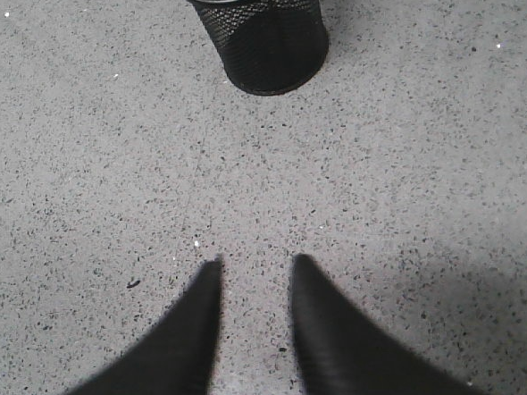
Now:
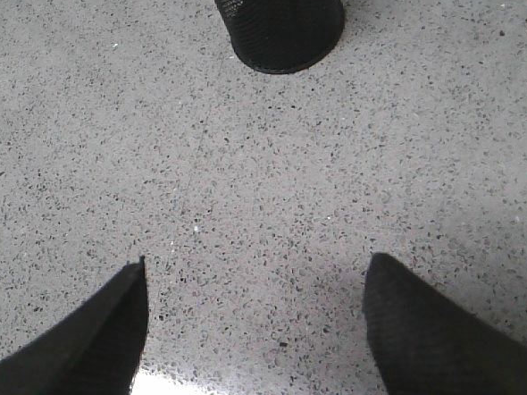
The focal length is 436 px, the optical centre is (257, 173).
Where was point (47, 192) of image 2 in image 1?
[54, 216]
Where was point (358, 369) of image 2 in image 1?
hidden
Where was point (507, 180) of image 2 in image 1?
[486, 184]
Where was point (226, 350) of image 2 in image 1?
[228, 358]
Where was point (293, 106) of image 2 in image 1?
[284, 125]
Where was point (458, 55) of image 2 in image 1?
[435, 71]
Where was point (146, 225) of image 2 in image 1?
[149, 242]
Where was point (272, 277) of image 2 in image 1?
[270, 286]
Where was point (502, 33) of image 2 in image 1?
[474, 49]
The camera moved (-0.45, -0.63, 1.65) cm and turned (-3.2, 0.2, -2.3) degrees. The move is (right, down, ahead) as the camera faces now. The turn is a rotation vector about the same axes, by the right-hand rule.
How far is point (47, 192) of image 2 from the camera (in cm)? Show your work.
Same point in image 1: (54, 216)
Lens distortion: small
With the camera's turn undone = (54, 216) rotated by (3.2, -0.2, 2.3) degrees = (52, 183)
Parallax in y = 183 − 192 = -9 px, too small to triangulate
Estimated depth ≈ 31.2 cm
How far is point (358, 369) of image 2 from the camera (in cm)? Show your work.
Same point in image 1: hidden, so can't triangulate
Estimated depth ≈ 22.3 cm
